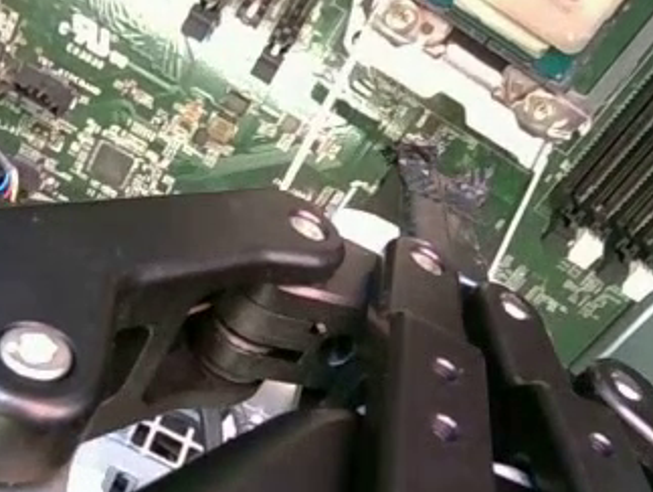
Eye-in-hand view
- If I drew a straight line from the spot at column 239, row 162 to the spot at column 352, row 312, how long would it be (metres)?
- Looks like 0.138 m.
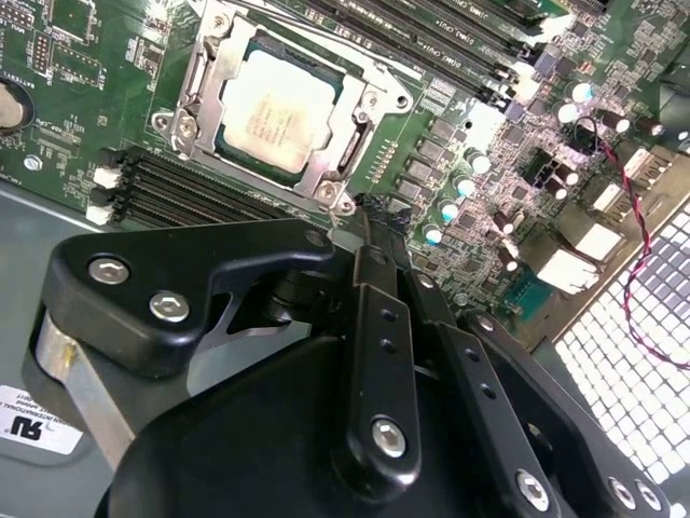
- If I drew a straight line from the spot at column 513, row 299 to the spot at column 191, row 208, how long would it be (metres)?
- Looks like 0.177 m.
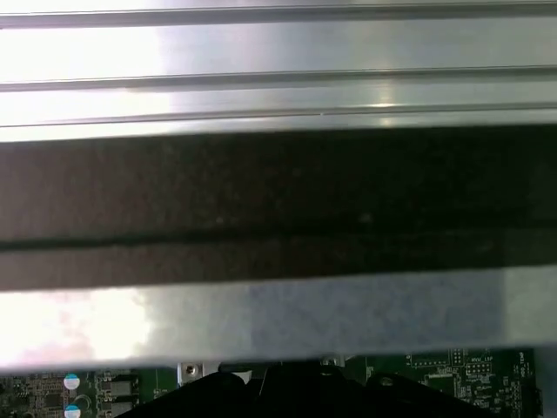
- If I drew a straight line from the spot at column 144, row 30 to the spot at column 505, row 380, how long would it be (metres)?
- Looks like 0.277 m.
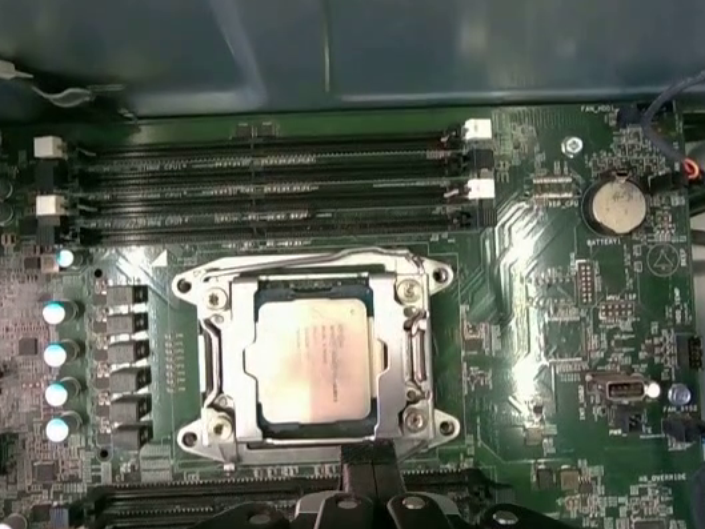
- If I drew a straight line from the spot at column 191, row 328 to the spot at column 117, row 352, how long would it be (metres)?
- Looks like 0.026 m.
